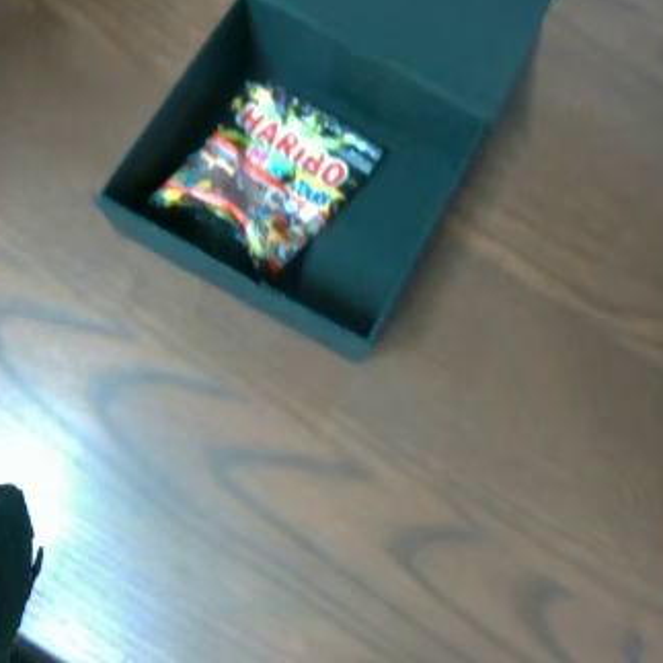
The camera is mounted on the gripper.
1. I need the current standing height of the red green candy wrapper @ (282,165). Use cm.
In this pose, the height of the red green candy wrapper @ (282,165) is 3.7 centimeters.
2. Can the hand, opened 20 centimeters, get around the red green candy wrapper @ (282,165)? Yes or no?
yes
